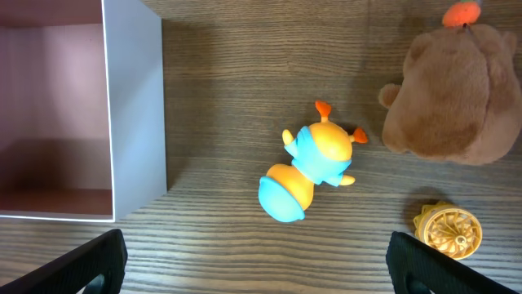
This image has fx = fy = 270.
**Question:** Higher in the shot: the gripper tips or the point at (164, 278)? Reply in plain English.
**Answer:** In the shot, the gripper tips appear higher than the point at (164, 278).

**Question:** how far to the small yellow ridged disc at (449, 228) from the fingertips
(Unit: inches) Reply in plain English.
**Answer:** Measured at the fingertips, my distance to the small yellow ridged disc at (449, 228) is 9.1 in.

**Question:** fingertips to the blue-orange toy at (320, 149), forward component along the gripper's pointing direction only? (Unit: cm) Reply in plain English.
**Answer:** Measured along the approach axis, the fingertips are short of the blue-orange toy at (320, 149) by 13.4 cm.

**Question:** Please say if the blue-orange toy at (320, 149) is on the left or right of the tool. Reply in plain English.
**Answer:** Relative to the gripper, the blue-orange toy at (320, 149) is on the right.

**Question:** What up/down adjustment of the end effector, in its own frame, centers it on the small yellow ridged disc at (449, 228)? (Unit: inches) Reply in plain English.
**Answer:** In the gripper's own frame, the vertical correction needed to align with the small yellow ridged disc at (449, 228) is 3.9 in down.

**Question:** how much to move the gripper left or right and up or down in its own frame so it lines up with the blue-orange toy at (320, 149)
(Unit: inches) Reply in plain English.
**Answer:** To line the gripper up with the blue-orange toy at (320, 149) in its own frame, it should move 2.0 in right and 1.0 in down.

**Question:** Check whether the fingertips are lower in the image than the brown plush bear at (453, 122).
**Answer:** Yes.

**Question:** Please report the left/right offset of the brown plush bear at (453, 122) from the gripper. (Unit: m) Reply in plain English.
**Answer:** Compared with the fingertips, the brown plush bear at (453, 122) sits off to the side by 0.136 m right.

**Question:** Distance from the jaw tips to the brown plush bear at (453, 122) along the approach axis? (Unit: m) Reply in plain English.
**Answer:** Looking down the gripper's axis, the fingertips are behind the brown plush bear at (453, 122) by 0.103 m.

